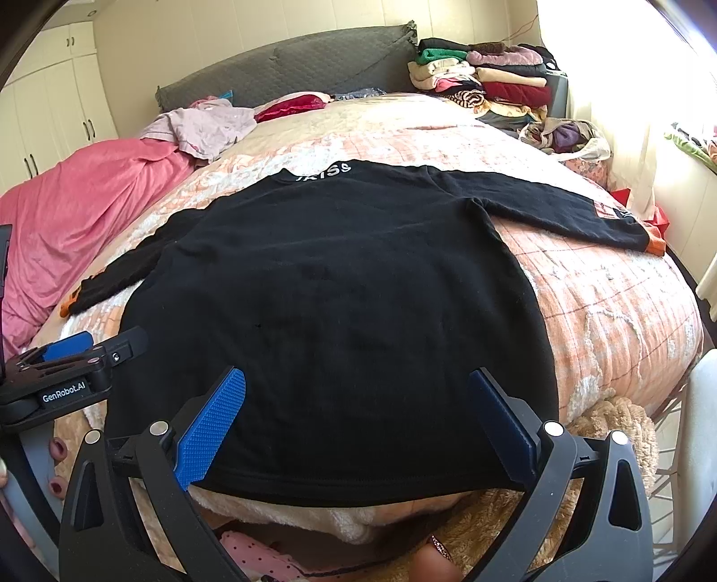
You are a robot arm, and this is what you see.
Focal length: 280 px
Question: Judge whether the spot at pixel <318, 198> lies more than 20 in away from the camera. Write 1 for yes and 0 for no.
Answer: 0

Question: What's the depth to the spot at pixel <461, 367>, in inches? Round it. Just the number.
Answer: 7

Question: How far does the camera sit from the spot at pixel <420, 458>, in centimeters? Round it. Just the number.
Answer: 15

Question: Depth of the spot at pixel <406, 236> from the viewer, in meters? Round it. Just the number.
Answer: 0.27

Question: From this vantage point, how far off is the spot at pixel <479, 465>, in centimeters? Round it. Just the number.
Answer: 13

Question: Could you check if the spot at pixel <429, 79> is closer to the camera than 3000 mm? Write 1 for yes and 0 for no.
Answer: 1

